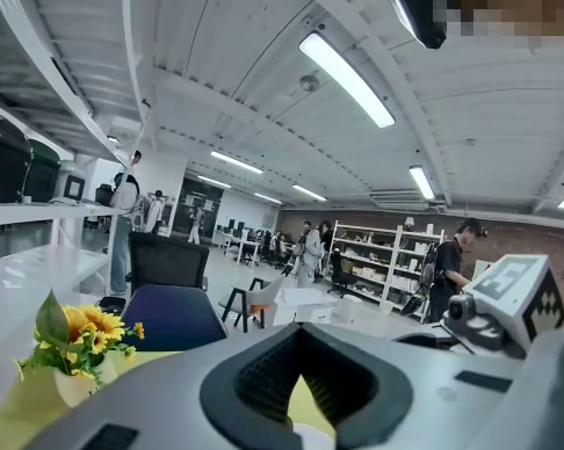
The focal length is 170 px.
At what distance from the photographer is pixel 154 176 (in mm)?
4174

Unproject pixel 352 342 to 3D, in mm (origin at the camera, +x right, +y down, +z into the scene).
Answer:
(33, 56, 69)

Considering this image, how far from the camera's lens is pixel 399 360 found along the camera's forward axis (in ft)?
0.158

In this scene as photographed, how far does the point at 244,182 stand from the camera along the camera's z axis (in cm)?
496.8

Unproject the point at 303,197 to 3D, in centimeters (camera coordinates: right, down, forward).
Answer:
(62.4, -80.6, 507.4)

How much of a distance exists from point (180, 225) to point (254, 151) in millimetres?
3092

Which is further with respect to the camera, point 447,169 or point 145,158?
point 145,158

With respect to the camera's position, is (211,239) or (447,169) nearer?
(447,169)

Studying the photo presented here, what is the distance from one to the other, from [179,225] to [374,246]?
5.471m

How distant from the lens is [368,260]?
405.2cm

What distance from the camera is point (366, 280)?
406.4cm

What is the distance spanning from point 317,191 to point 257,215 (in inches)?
74.11

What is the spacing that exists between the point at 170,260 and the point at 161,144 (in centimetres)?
467.9

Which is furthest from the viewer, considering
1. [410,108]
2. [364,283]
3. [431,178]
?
[364,283]

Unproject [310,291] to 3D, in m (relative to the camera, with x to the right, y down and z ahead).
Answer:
(0.402, 0.958, 2.370)

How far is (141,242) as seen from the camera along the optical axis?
0.856 m

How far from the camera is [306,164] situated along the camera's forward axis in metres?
3.812

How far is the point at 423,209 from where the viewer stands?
340.8 cm

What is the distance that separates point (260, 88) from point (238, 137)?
4.544 ft

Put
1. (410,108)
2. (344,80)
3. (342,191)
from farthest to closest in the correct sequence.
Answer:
1. (342,191)
2. (410,108)
3. (344,80)

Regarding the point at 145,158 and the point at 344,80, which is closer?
the point at 344,80

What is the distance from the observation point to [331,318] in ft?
8.392

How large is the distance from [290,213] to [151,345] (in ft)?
15.977
